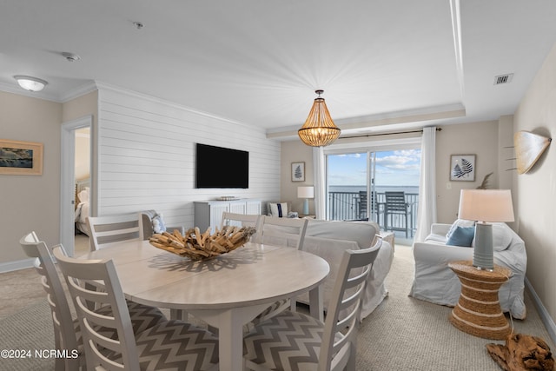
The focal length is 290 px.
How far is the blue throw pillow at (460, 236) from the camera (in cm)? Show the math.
Endpoints: (448, 237), (474, 237)
Physical span ≈ 27.2 cm
Span in pixels = 474 − 448 = 26 px
Depth = focal length × physical span / span in pixels = 290 × 27.2 / 26 = 303.4 cm
